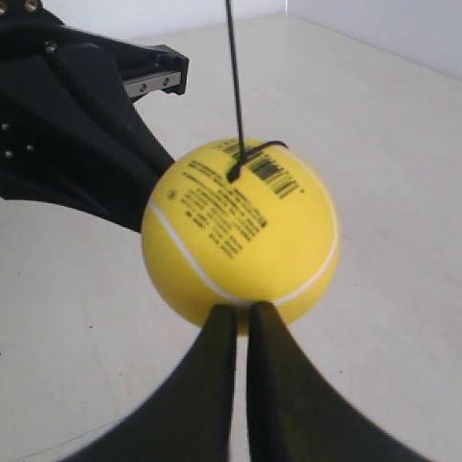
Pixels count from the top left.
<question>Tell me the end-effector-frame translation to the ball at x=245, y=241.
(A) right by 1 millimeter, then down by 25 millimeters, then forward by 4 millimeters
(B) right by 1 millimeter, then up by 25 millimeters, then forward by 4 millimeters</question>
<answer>B</answer>
